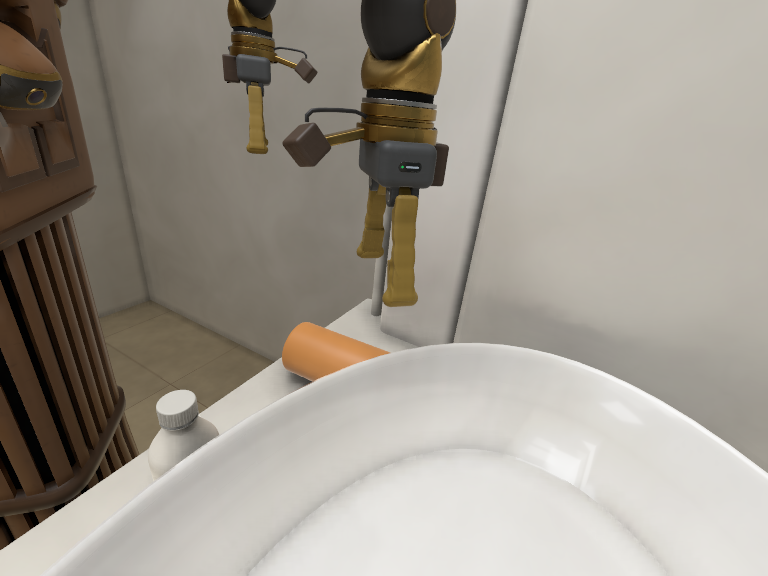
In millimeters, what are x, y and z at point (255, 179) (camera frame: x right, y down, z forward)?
(-544, -459, 1526)

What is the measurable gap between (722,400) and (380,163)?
1.547ft

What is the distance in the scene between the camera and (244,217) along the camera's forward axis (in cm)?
163.8

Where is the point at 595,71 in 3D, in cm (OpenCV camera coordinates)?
(21.7, -22.3, 37.1)

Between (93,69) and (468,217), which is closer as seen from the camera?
(468,217)

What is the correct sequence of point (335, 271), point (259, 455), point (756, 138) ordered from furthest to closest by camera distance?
point (335, 271)
point (756, 138)
point (259, 455)

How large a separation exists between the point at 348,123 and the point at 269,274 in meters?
0.79

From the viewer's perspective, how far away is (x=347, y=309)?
4.986 feet

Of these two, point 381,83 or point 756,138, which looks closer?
point 381,83

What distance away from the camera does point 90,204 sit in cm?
189.5

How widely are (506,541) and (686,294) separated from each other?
1.057 feet

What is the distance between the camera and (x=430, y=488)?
0.37 m

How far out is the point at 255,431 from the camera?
29.0 cm

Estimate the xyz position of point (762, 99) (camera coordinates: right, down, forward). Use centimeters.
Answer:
(33.7, -16.8, 32.1)

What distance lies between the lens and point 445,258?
534 mm

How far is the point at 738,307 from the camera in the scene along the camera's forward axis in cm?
37.8

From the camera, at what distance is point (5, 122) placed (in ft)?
1.34

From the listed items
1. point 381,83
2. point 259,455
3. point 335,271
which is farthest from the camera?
point 335,271

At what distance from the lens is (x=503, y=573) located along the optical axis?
30.4 centimetres

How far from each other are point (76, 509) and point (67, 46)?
218.3 cm

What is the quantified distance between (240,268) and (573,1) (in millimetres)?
1686

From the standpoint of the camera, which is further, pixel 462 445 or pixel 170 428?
pixel 462 445

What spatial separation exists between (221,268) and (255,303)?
0.26 m
